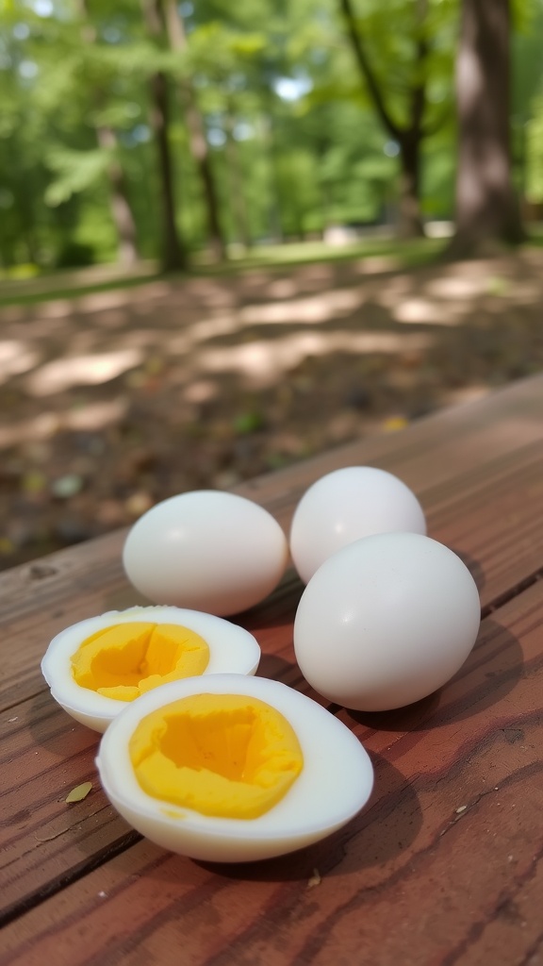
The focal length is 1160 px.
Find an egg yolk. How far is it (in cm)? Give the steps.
Position in the image: (218, 755)
Endpoints: (128, 749), (303, 760)
Apparent span = sqrt((303 - 128)^2 + (760 - 749)^2) = 175 px
Real span: about 3.4 cm
Depth = focal length * real span / apparent span = 1160 * 3.4 / 175 = 22.5 cm
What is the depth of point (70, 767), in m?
0.238
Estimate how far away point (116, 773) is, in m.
0.222
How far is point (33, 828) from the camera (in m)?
0.230
